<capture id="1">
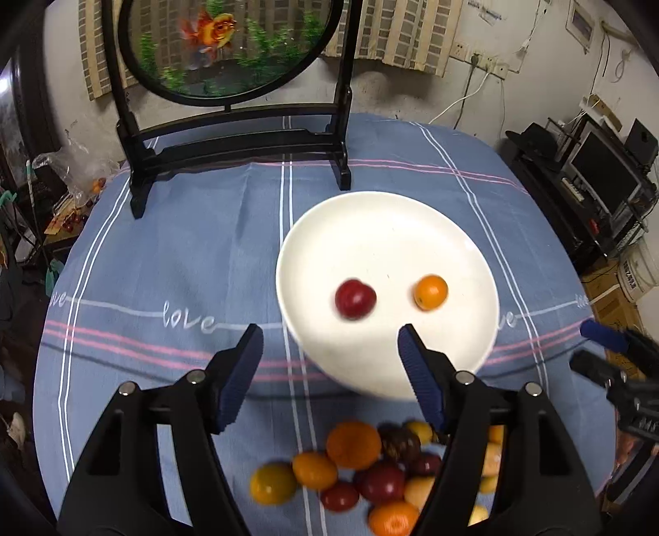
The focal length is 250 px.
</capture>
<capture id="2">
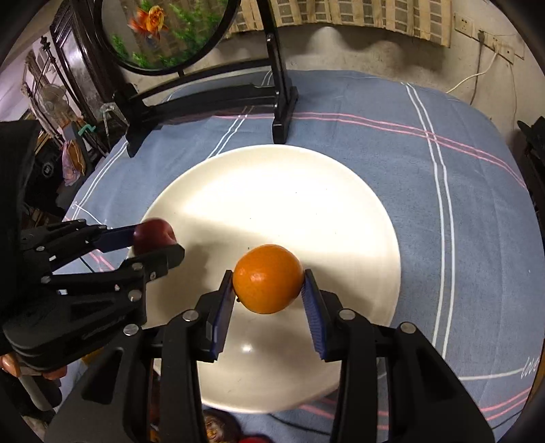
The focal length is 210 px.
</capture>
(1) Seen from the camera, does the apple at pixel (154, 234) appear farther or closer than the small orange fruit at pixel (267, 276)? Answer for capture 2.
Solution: farther
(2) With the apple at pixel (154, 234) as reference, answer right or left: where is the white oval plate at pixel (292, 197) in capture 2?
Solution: right
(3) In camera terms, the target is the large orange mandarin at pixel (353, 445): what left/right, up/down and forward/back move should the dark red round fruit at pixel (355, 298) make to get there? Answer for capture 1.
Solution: left 0.5 centimetres, down 10.9 centimetres, back 6.8 centimetres
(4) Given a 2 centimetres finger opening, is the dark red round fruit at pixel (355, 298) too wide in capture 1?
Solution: yes
